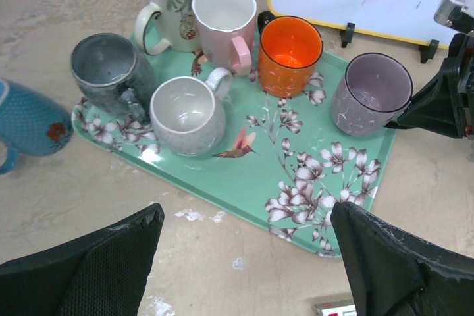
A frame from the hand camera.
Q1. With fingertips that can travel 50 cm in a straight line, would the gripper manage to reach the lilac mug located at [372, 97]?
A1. Yes.

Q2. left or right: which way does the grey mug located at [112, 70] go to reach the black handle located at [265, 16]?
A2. right

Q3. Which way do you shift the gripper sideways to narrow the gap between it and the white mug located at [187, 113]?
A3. left

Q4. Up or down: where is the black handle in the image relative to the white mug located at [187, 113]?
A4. up

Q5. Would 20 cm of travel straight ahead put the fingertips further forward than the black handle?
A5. No.

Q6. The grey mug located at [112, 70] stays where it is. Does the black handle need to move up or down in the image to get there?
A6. down

